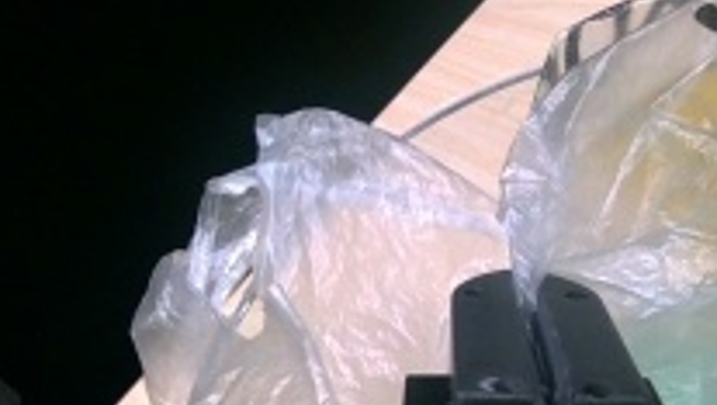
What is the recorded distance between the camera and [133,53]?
94.0 cm

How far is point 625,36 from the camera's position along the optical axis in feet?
0.46

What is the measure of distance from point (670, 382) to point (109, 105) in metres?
0.89

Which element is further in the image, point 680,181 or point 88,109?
point 88,109

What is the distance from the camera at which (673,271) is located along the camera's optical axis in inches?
5.48

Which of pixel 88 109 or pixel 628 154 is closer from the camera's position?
pixel 628 154

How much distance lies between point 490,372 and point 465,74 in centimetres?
39.8

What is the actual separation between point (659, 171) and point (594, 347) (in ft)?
0.24

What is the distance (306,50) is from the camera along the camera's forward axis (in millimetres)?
1054

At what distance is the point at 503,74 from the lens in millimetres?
440

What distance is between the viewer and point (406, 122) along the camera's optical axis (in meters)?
0.46

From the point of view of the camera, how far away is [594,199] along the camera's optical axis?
140 millimetres

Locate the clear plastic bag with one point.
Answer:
(403, 278)

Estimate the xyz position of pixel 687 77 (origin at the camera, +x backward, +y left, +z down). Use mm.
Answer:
(-141, -63, -24)

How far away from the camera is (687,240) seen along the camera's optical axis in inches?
5.67

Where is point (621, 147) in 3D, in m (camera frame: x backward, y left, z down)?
(-0.141, -0.050, -0.011)

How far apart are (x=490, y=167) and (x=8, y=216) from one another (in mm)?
693
